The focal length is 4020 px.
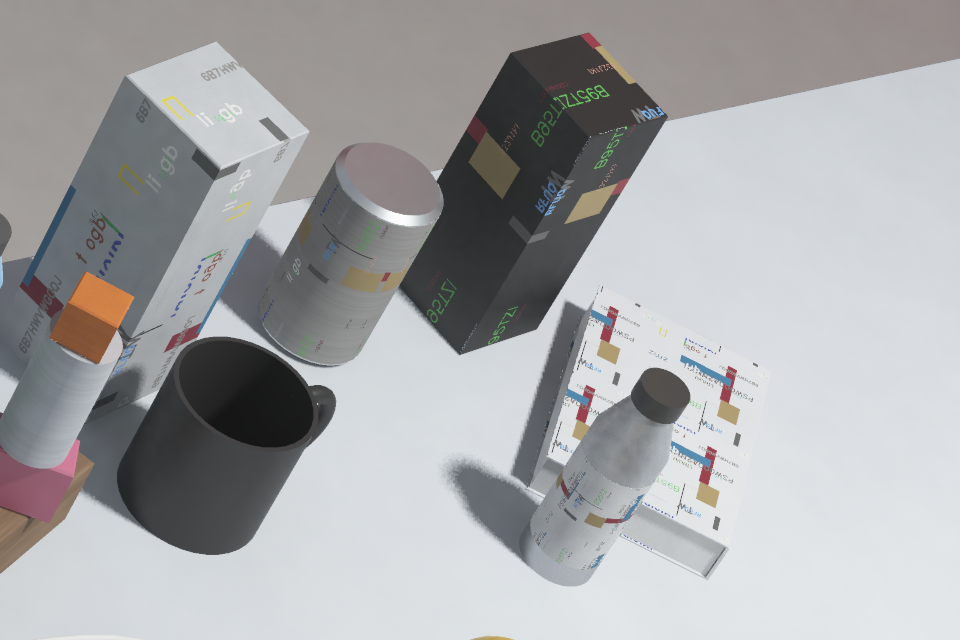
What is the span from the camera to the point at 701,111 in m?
4.005

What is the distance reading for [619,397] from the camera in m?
2.354

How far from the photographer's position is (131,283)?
2128 mm

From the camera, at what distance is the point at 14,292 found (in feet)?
7.334

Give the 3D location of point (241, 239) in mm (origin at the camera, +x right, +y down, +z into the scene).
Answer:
(-128, -43, 2158)

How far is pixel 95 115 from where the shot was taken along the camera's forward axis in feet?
11.765

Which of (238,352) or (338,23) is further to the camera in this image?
(338,23)

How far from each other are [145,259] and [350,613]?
0.223 meters

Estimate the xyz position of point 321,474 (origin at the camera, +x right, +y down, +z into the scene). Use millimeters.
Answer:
(-88, 86, 2237)

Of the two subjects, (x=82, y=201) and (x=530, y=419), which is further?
(x=530, y=419)

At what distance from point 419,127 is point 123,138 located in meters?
1.690

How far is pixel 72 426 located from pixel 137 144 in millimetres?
173

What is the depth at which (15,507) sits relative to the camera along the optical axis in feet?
6.696

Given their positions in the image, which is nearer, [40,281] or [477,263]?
[40,281]

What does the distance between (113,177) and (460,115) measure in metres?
1.724

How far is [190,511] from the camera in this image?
2129mm

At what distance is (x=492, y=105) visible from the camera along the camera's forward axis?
90.64 inches
